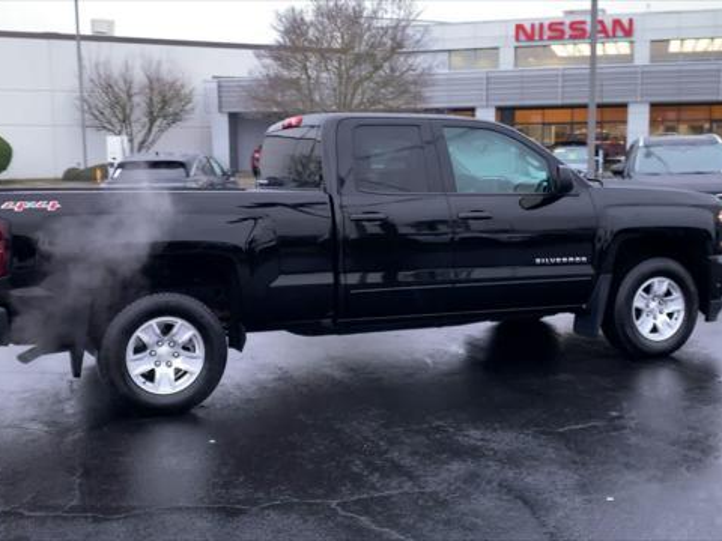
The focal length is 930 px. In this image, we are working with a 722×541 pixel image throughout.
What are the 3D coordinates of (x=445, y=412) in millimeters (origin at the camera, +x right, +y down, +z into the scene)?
(577, 965, 6308)

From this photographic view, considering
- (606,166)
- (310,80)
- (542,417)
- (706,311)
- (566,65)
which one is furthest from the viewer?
(566,65)

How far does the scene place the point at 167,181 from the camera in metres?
15.3

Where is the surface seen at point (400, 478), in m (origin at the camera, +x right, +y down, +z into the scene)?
(0.22, 1.14, 5.07)

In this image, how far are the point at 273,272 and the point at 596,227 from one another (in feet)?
8.68

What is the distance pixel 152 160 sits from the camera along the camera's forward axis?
51.5ft

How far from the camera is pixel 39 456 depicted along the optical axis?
5.49 m

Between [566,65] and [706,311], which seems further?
[566,65]

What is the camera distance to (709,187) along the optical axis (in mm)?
12884

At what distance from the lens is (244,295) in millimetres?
6409

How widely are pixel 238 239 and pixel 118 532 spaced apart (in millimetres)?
2420

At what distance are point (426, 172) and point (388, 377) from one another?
1.63 m

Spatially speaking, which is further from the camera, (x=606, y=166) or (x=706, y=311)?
(x=606, y=166)

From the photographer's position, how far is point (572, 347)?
8225mm

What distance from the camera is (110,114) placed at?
4159cm

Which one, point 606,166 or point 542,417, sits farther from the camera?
point 606,166

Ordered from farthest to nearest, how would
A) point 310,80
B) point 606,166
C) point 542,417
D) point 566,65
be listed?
point 566,65
point 606,166
point 310,80
point 542,417

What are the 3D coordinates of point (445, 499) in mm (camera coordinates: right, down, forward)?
(436, 1178, 4771)

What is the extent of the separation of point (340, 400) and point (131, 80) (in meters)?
38.0

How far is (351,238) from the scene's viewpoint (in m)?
6.58

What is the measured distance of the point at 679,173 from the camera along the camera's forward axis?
13459 mm

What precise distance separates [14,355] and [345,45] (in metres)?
21.7

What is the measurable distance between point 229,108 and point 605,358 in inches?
1496
